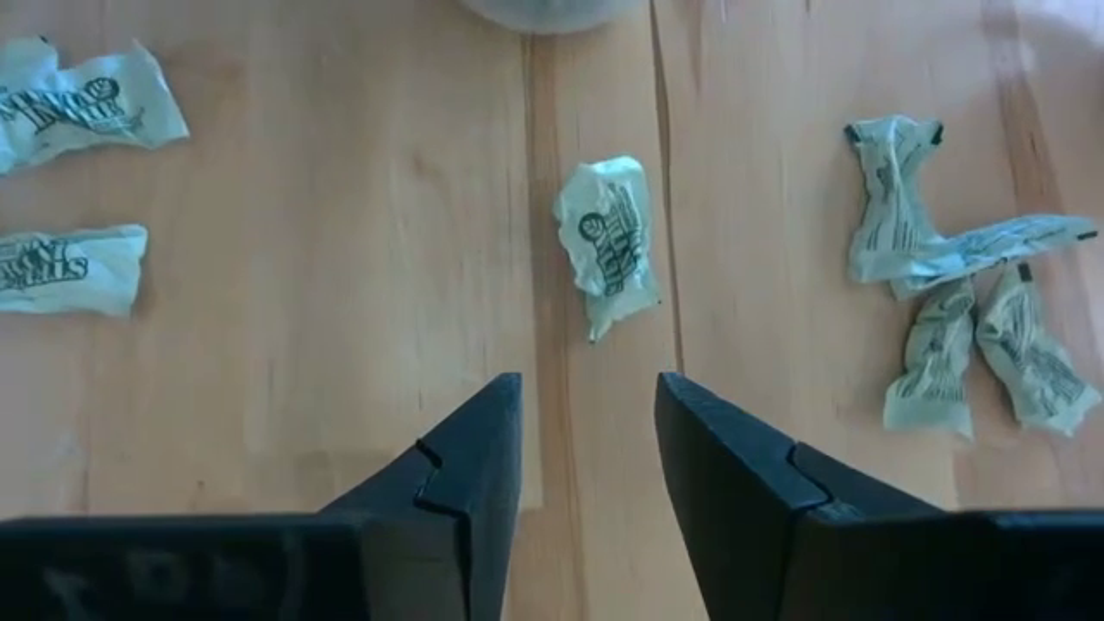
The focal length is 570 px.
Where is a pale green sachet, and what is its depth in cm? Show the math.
Position in the image: (604, 204)
Opposite edges: (594, 165), (623, 318)
Size in the image = √((623 - 594)² + (318 - 165)²) = 156 px
Actual size ≈ 4.6 cm
Distance = focal length · actual size / size in the image = 570 · 4.6 / 156 = 16.8 cm
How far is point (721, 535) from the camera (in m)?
0.08
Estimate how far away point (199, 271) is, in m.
0.17
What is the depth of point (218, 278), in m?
0.17
